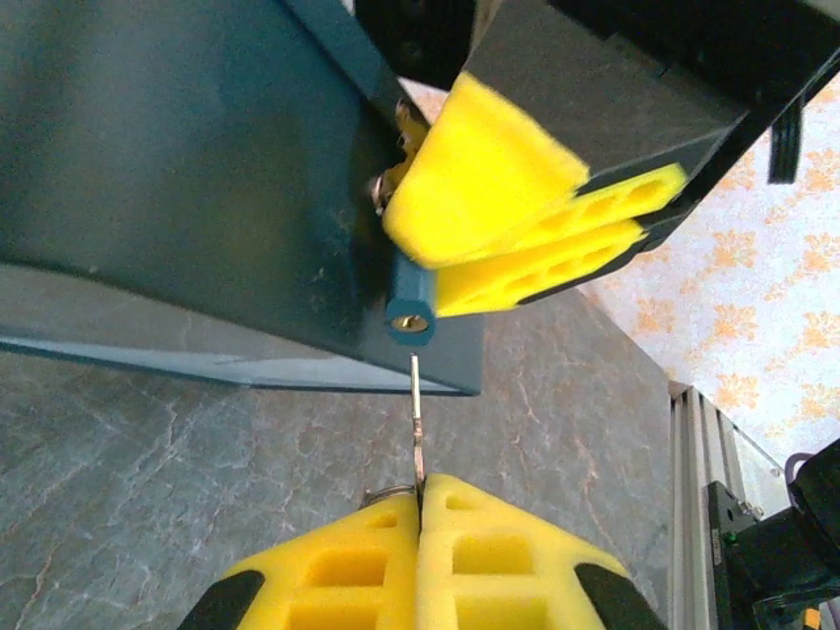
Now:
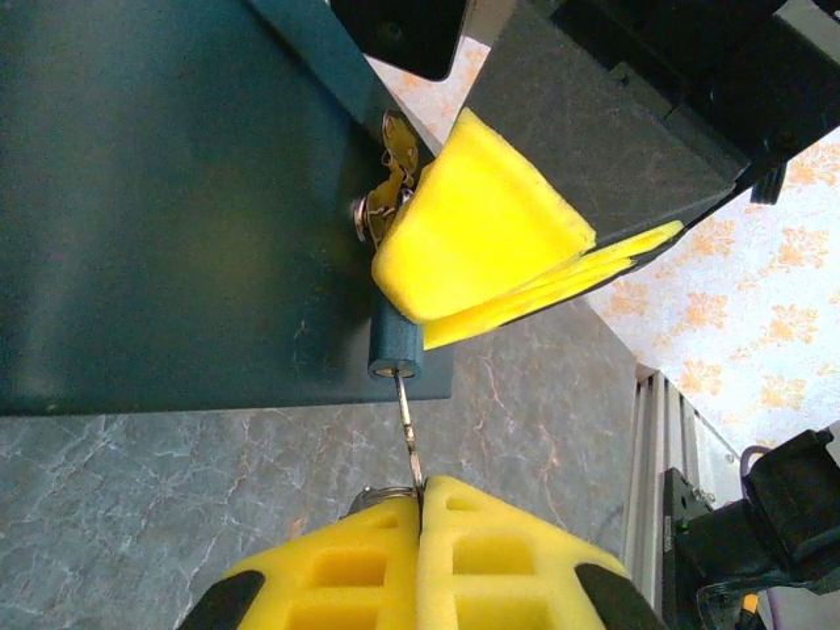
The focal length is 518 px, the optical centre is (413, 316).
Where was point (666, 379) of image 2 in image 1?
[700, 395]
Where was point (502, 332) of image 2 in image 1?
[531, 349]
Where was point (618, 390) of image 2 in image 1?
[653, 406]
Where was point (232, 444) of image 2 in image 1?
[285, 457]
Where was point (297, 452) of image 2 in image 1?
[345, 464]
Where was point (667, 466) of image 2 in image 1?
[710, 480]
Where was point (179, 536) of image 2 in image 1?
[242, 540]
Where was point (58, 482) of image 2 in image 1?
[134, 490]
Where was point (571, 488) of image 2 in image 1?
[613, 501]
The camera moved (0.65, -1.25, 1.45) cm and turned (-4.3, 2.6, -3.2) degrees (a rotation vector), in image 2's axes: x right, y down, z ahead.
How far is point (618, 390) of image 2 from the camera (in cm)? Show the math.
In image 1: (653, 406)
Lens distortion: small
Corrected for the turn = (653, 406) rotated by (4.3, -2.6, 3.2) degrees = (618, 377)
Shift in y = 377 - 390 = -13 px
Pixels from centre = 377 - 316 = 61 px
Depth = (focal length * move down - pixels from centre * move ahead) / shift = (518 * (-1.25) - 61 * 1.45) / (-13) = (-647.5 - 88.45) / (-13) = -735.95 / (-13) = 56.6 cm
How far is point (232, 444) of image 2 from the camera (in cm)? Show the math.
In image 1: (285, 457)
Lens distortion: small
Corrected for the turn = (285, 457) rotated by (4.3, -2.6, 3.2) degrees = (256, 410)
Shift in y = 410 - 444 = -34 px
Pixels from centre = 410 - 316 = 94 px
Depth = (focal length * move down - pixels from centre * move ahead) / shift = (518 * (-1.25) - 94 * 1.45) / (-34) = (-647.5 - 136.3) / (-34) = -783.8 / (-34) = 23.1 cm
